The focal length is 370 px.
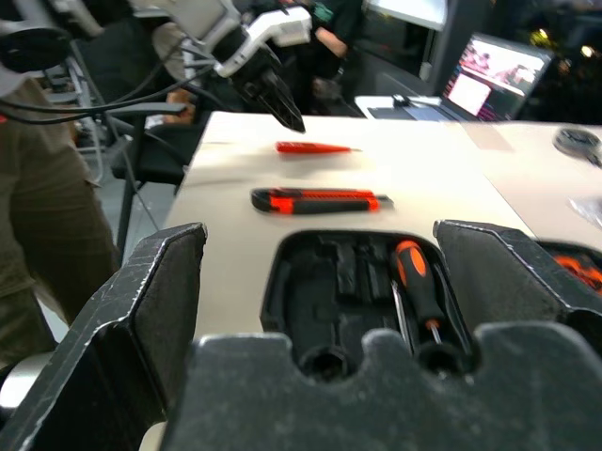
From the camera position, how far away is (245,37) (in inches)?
15.16

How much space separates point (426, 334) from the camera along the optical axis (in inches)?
9.65

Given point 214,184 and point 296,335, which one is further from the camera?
point 214,184

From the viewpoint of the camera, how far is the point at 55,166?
0.578 meters

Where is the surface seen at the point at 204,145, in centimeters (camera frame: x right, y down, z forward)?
(-12.9, -10.6, 51.0)

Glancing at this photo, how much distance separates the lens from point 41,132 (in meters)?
0.535

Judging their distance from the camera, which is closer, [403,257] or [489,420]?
[489,420]

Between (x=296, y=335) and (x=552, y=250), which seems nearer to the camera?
(x=296, y=335)

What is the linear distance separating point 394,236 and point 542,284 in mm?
256

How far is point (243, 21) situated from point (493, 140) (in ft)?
1.352

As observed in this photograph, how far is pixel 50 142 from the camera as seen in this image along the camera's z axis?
554mm

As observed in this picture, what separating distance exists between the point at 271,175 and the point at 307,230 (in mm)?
152

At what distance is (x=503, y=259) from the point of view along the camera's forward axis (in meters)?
0.070

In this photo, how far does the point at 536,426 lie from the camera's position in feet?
0.133

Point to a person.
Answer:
[38,188]

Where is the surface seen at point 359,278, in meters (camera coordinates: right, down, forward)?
(0.048, 0.044, 0.289)

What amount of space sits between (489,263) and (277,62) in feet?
1.272

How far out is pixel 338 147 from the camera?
0.499m
